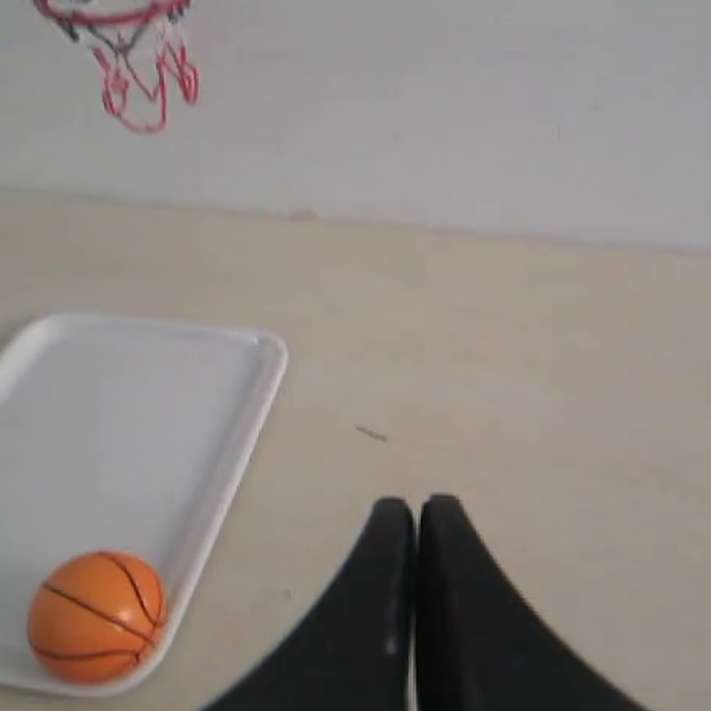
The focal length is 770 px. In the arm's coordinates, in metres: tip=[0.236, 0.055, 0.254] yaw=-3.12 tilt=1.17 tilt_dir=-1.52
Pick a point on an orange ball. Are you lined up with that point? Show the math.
Orange ball: pixel (98, 610)
Going straight down, the gripper lands: below the image
Gap right in the image ≈ -0.151 m
Gap up in the image ≈ 0.106 m
Image right, in the arm's axes = (cos(yaw), sin(yaw)) = (cos(-3.12), sin(-3.12)) = (-1.000, -0.022)
Image up, in the arm's axes = (-sin(yaw), cos(yaw)) = (0.022, -1.000)
Move = gap right · image right + gap up · image up = -0.151 · (-1.000, -0.022) + 0.106 · (0.022, -1.000) = (0.153, -0.103) m
New position = tip + move = (0.236, 0.055) + (0.153, -0.103) = (0.389, -0.048) m
Length of the move = √(0.153² + (-0.103)²) = 0.184 m
Lined up (within 0.02 m)? 0.184 ≥ 0.02, so no
